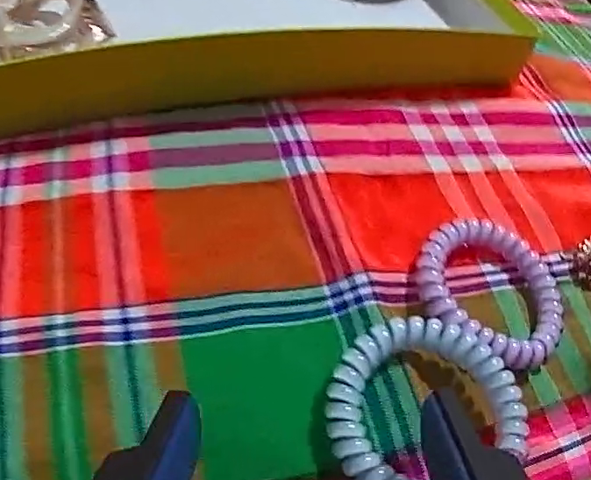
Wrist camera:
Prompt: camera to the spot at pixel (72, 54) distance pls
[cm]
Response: About 15.7 cm.

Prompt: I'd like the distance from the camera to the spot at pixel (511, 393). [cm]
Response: About 13.3 cm.

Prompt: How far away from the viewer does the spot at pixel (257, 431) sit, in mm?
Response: About 128 mm.

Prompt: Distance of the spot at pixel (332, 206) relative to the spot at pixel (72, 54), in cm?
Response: About 9.9 cm.

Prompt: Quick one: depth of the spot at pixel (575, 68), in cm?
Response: About 27.5 cm.

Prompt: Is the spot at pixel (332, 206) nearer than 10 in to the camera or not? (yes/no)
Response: Yes.

